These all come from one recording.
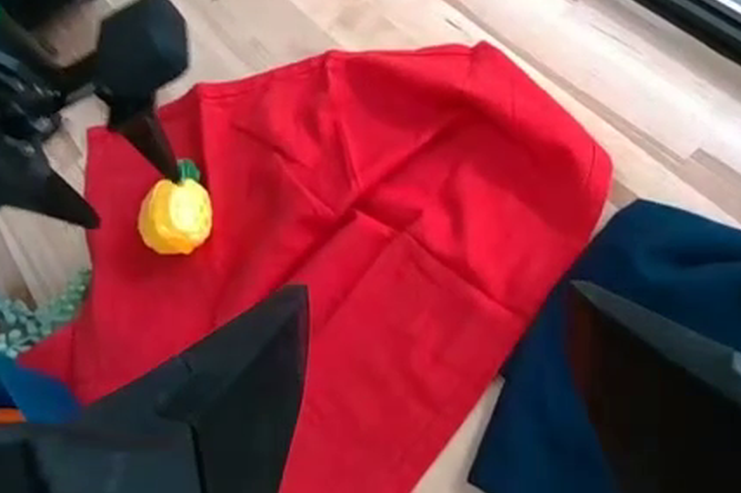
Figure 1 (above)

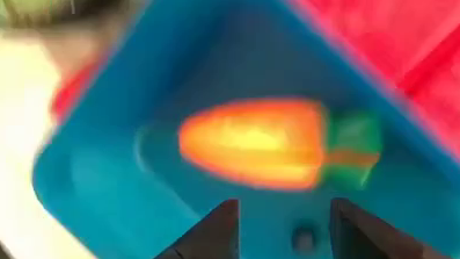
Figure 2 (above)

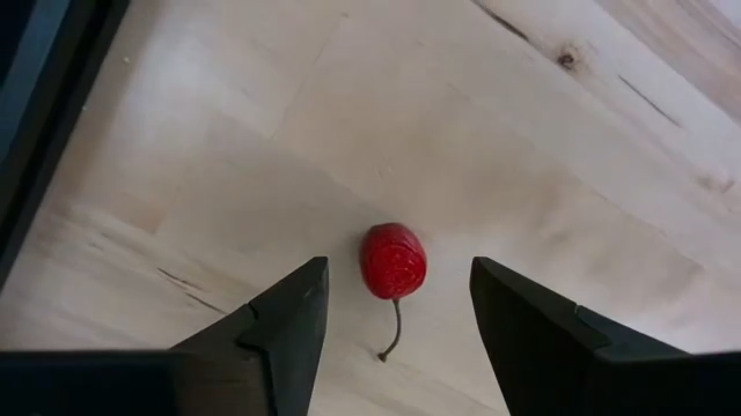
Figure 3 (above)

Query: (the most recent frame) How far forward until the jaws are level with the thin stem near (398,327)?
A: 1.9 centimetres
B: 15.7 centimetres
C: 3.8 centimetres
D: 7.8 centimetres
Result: A: 1.9 centimetres
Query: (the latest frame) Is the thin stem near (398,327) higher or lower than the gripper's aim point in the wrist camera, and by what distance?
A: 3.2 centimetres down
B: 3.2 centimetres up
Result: A: 3.2 centimetres down
